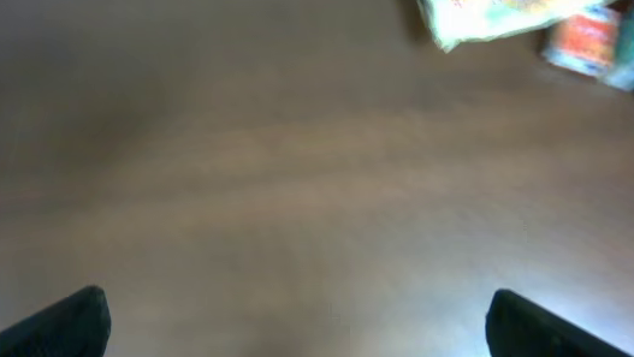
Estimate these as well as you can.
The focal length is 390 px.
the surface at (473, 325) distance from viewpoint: 15.2 in.
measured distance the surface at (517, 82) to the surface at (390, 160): 6.9 in.
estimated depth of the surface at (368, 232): 16.0 in.
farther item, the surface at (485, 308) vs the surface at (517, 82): The surface at (517, 82).
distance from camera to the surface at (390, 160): 16.7 in.
